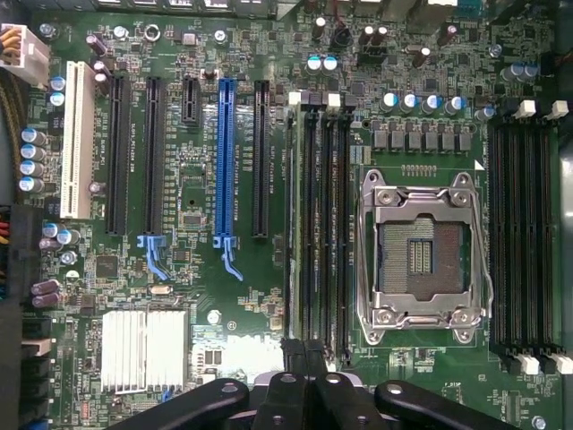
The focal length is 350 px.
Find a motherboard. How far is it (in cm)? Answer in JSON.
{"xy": [253, 184], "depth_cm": 20.7}
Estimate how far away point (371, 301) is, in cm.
20.8
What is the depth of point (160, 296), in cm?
20.3
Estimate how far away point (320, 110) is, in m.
0.201
